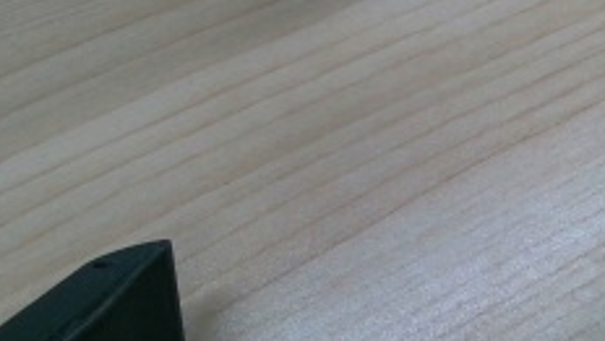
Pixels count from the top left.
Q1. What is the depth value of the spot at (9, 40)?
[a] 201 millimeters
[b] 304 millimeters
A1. [a] 201 millimeters

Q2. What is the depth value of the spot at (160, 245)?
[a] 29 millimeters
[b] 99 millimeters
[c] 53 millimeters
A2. [b] 99 millimeters

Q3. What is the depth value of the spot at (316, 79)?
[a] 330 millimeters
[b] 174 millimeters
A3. [b] 174 millimeters

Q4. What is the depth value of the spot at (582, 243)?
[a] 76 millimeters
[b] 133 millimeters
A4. [b] 133 millimeters

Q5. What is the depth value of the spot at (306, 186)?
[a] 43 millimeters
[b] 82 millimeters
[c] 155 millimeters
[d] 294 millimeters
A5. [c] 155 millimeters

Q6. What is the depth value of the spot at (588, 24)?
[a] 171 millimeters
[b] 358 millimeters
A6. [a] 171 millimeters

